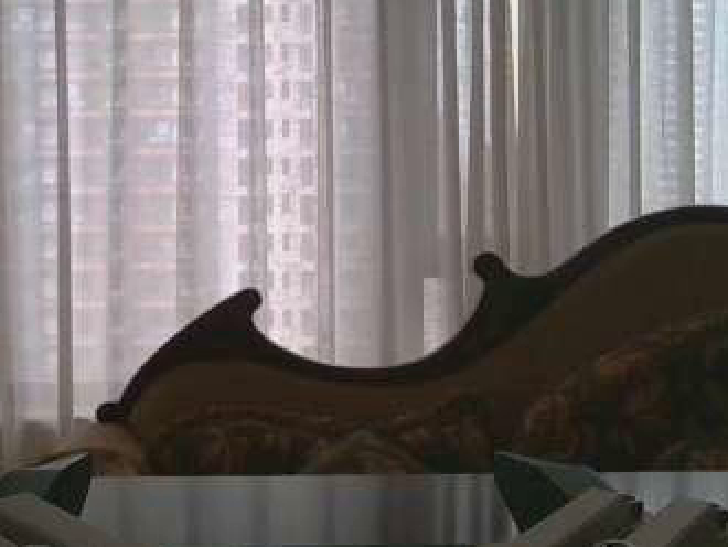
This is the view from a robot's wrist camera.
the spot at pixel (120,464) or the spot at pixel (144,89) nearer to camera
The spot at pixel (120,464)
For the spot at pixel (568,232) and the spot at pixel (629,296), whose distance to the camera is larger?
The spot at pixel (568,232)
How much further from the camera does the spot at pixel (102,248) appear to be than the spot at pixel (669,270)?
0.41m
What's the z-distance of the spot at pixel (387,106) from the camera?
2.56m
